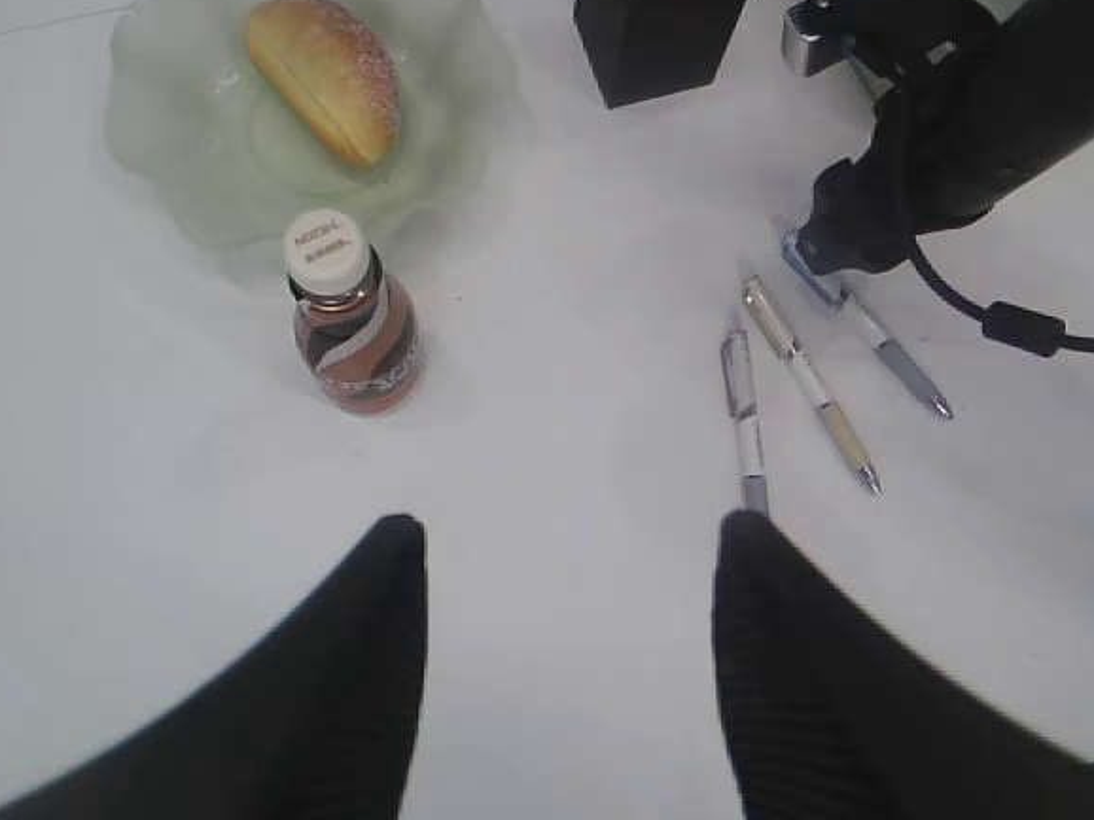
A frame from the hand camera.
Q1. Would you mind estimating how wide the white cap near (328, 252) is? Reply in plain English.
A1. 1.2 inches wide.

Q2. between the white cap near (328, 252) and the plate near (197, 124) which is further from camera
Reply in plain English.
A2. Looks like the plate.

